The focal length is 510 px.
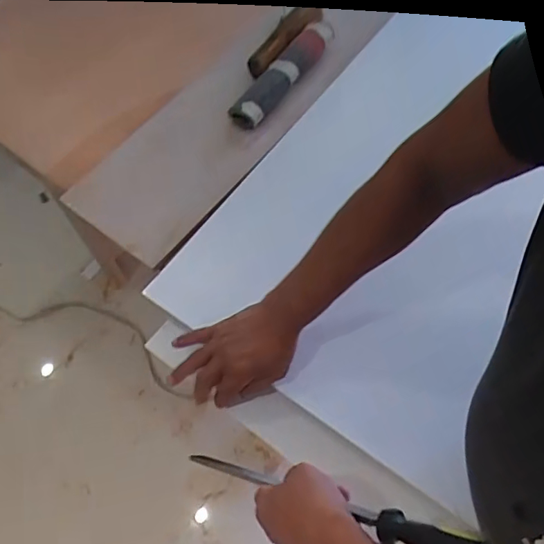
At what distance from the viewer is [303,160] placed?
2.838 feet

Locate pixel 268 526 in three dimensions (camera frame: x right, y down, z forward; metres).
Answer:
(-0.004, 0.236, 0.470)

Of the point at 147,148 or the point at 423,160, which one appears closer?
the point at 423,160

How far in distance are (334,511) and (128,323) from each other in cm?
135.0

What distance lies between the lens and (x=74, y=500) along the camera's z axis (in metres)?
1.35

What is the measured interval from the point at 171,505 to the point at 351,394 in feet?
3.10

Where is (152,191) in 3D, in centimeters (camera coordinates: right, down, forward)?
(-20.9, -14.1, 88.7)

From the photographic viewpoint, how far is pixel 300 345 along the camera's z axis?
0.64 meters

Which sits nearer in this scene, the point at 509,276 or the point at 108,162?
the point at 509,276

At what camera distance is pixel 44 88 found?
65.6cm

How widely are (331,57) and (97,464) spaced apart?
120.2 cm

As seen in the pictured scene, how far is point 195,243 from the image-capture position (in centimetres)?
74.0

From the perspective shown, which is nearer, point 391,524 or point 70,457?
point 391,524

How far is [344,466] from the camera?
0.58m

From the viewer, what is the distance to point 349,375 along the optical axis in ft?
2.08

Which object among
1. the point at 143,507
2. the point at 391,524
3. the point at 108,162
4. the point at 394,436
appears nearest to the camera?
the point at 391,524

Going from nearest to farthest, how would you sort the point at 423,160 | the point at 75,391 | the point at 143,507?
1. the point at 423,160
2. the point at 143,507
3. the point at 75,391

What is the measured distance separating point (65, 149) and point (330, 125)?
49.4cm

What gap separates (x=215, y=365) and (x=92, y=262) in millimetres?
1211

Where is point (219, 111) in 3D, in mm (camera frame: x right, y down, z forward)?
(-91, -275, 869)

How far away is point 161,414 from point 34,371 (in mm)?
477

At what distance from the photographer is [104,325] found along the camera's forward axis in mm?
1679

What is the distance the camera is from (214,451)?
1413 mm
